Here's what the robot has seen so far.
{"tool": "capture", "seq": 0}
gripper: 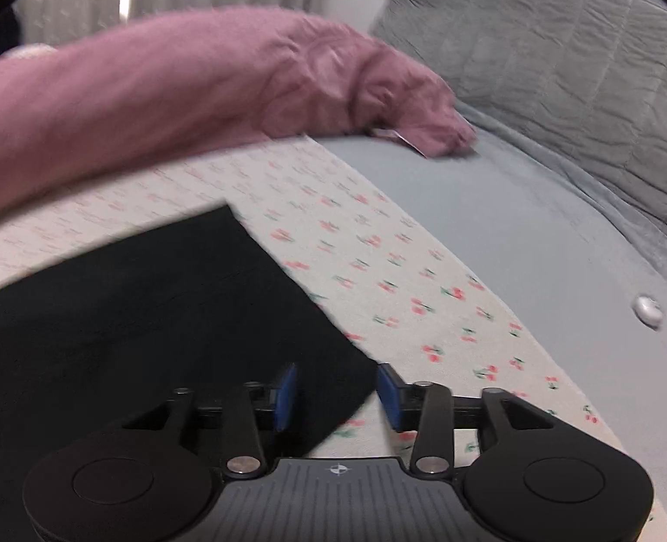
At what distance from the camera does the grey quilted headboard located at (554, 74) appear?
Approx. 20.9 inches.

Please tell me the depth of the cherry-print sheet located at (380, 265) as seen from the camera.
Approx. 9.9 inches.

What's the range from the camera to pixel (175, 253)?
Approx. 9.0 inches.

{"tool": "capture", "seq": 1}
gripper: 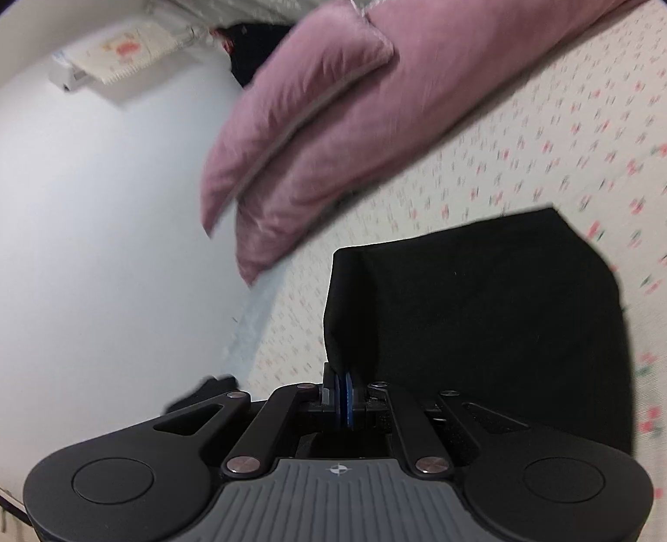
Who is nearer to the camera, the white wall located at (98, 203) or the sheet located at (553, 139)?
The sheet.

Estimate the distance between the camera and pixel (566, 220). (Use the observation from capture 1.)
Approx. 7.9 inches.

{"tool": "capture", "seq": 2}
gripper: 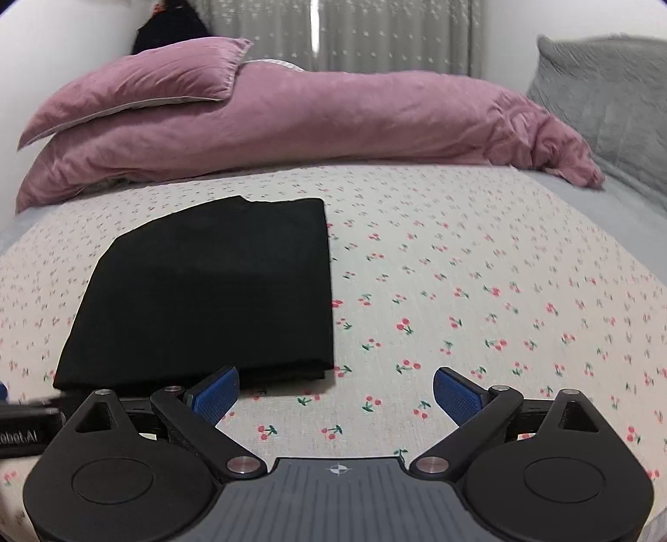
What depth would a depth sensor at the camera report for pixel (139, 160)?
Approx. 21.7 inches.

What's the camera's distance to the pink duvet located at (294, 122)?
Approx. 22.4 inches.

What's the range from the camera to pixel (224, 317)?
Approx. 8.2 inches.

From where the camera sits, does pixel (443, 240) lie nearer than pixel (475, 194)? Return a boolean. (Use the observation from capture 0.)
True

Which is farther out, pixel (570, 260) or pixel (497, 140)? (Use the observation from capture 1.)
Pixel (497, 140).

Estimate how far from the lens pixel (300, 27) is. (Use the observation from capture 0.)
Approx. 17.2 inches.

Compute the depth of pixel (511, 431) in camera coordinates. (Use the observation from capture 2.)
Approx. 2.8 inches.

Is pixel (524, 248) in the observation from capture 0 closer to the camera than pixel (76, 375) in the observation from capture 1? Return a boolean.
True

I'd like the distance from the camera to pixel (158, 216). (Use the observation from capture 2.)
Approx. 16.6 inches.

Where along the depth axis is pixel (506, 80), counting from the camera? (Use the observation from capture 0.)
Approx. 25.7 inches.

